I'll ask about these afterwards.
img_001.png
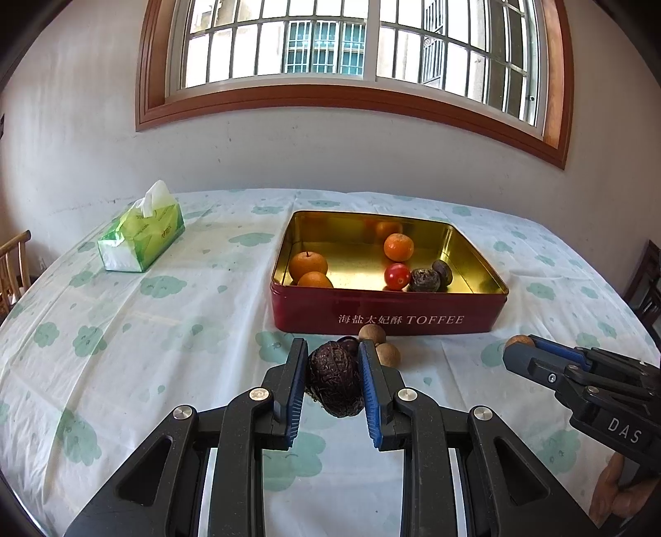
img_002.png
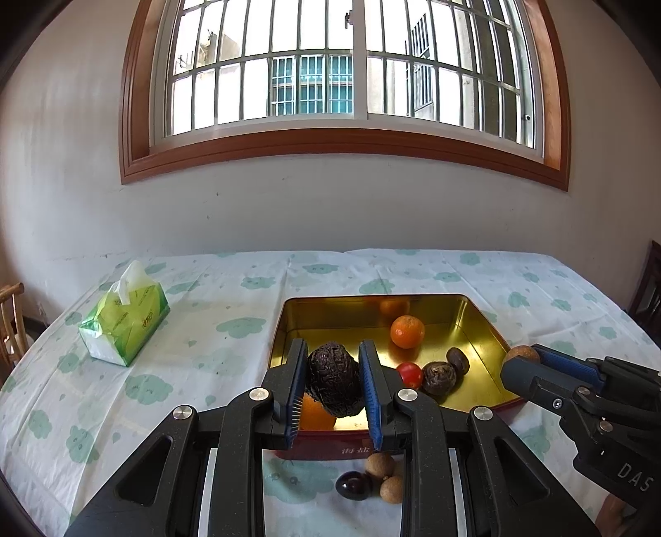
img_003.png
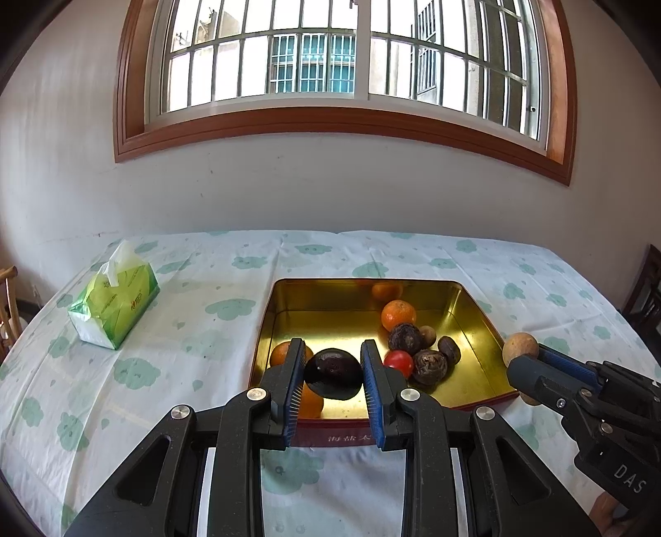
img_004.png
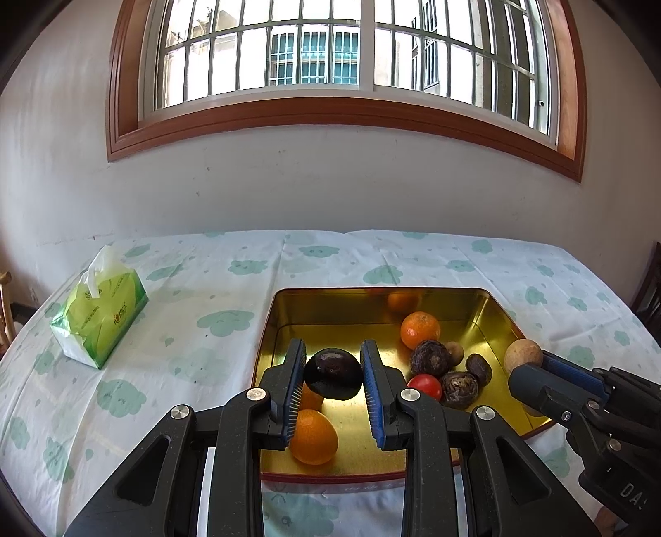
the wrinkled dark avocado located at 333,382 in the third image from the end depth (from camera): 10.2 cm.
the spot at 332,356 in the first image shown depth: 10.8 cm.
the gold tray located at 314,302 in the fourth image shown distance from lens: 25.2 cm.
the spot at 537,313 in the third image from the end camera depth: 33.4 cm.
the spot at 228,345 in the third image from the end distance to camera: 29.0 cm.
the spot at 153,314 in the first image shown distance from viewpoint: 22.2 cm.
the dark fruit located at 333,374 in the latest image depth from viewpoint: 10.2 cm.
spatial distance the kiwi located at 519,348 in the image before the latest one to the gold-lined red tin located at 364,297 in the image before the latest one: 21.3 cm.
